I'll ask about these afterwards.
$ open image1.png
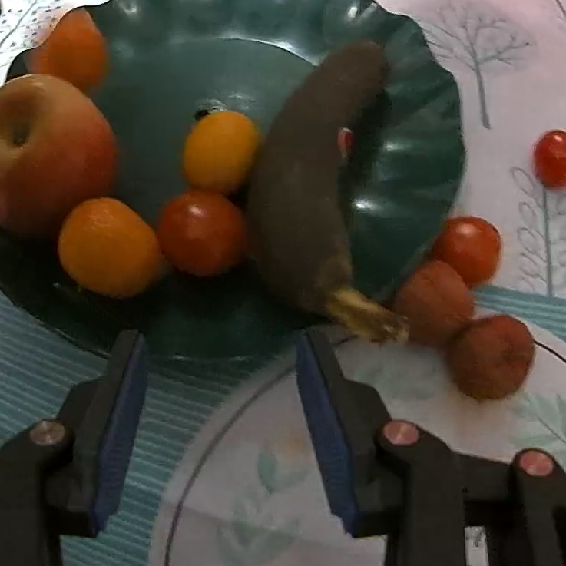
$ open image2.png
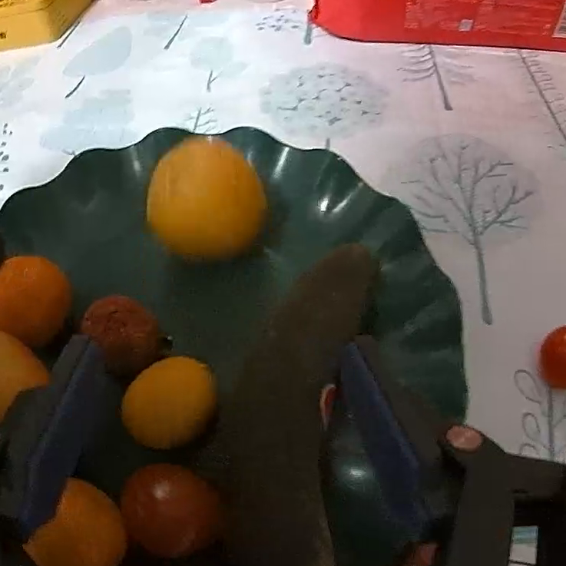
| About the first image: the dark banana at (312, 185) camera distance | 0.165 m. |
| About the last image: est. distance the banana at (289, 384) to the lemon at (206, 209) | 0.081 m. |
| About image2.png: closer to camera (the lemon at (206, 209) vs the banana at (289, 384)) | The banana. |
